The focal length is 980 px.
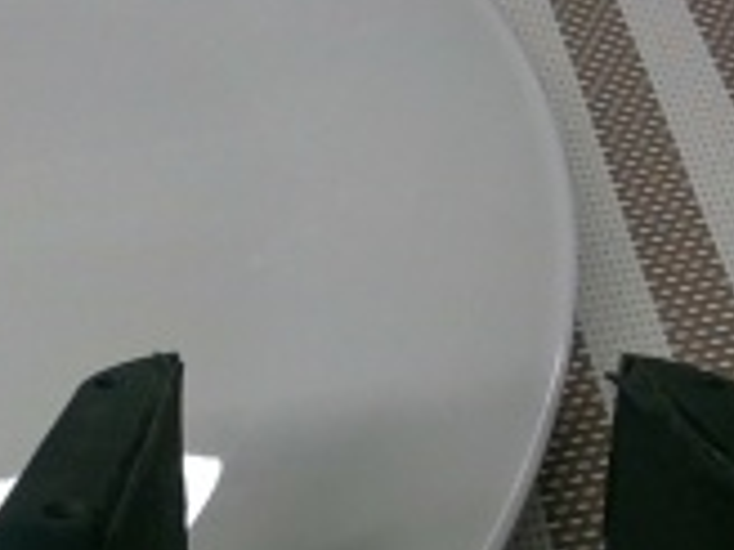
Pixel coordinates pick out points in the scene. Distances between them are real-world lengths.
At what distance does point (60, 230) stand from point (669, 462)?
0.111 m

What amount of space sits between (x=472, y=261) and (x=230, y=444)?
42mm

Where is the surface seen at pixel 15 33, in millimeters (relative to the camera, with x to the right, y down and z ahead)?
(-67, -46, 187)

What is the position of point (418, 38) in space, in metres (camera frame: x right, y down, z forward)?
(0.008, -0.038, 0.160)

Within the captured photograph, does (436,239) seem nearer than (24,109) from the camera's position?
Yes

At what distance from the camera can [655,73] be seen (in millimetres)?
169

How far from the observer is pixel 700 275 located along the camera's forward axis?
14.5 centimetres

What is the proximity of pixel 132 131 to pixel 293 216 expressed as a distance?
37 mm

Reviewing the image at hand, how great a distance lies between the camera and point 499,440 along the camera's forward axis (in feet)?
0.374

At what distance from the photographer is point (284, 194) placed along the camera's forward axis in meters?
0.157

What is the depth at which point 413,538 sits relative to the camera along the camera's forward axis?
11.3 cm

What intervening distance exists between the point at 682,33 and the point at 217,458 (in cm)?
10.9

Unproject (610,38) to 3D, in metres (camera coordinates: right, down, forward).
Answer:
(0.042, -0.041, 0.175)

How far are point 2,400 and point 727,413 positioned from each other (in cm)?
9.6

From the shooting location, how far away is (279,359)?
139 mm

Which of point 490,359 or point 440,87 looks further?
point 440,87

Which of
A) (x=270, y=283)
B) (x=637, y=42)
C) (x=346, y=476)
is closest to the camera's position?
(x=346, y=476)

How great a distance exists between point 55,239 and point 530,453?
9.5 cm

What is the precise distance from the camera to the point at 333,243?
14.9 centimetres

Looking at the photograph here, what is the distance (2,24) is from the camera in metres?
0.189

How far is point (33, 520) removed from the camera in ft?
0.217

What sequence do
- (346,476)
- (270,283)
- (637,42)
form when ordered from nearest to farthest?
(346,476) < (270,283) < (637,42)

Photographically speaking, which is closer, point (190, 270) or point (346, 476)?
point (346, 476)
